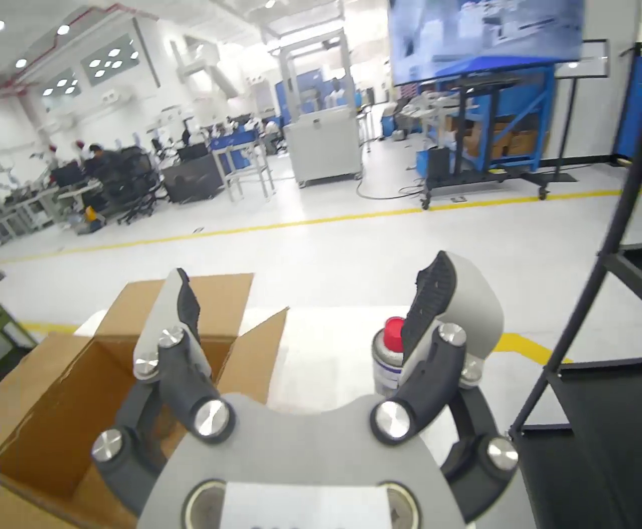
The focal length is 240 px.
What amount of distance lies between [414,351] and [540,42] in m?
2.81

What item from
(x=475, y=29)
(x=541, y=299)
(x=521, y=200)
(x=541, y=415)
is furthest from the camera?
(x=521, y=200)

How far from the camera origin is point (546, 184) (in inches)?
77.17

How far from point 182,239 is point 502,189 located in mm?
3696

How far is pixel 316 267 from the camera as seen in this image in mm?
1882

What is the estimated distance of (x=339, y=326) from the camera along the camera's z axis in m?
0.53

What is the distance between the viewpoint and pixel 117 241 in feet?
11.21

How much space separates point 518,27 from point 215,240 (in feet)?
11.06

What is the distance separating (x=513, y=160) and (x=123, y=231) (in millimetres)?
5485

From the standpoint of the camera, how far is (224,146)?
12.155 ft

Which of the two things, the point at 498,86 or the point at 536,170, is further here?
the point at 536,170

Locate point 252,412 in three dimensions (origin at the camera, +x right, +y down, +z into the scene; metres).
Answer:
(-0.015, 0.039, 0.059)

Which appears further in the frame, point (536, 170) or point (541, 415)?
point (536, 170)

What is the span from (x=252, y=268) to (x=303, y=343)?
1646mm

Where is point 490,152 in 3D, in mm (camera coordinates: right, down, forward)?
(1726, -1005, 2138)

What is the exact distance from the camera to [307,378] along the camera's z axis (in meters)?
0.45

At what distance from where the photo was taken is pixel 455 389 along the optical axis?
0.218ft

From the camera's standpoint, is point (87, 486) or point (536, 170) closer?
point (87, 486)

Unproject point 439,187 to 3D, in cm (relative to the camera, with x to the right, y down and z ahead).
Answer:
(127.8, -68.7, 229.2)

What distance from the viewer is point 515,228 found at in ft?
5.52

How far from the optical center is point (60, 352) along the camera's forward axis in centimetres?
40.0

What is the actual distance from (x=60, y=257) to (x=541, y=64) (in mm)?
6199

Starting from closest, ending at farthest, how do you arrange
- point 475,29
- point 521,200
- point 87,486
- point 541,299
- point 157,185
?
point 87,486, point 541,299, point 475,29, point 521,200, point 157,185
